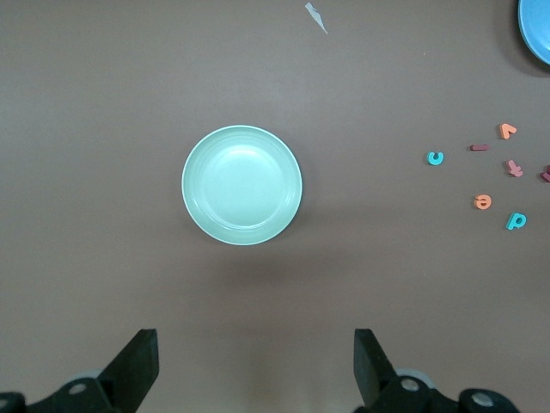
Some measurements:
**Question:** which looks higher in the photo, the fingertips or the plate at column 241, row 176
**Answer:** the plate at column 241, row 176

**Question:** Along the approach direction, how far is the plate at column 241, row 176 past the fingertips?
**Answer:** 16.1 inches

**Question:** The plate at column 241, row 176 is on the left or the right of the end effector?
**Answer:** left

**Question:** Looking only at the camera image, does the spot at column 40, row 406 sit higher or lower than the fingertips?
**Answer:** lower

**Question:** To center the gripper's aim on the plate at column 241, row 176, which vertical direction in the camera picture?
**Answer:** up

